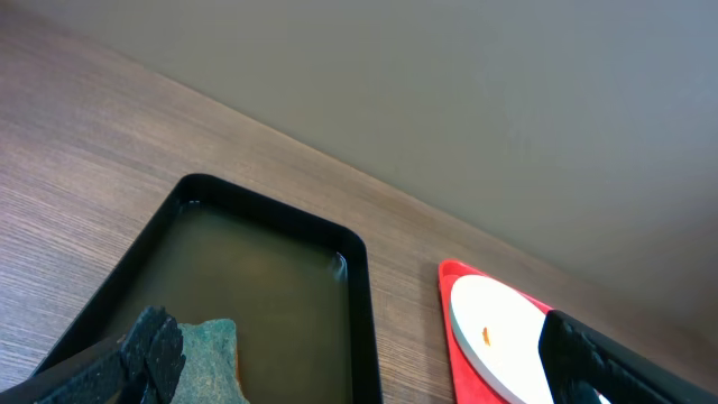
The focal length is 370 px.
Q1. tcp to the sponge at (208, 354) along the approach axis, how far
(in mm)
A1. 83 mm

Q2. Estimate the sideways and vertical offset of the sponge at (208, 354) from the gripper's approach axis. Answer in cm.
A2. 8.9 cm to the left, 10.3 cm down

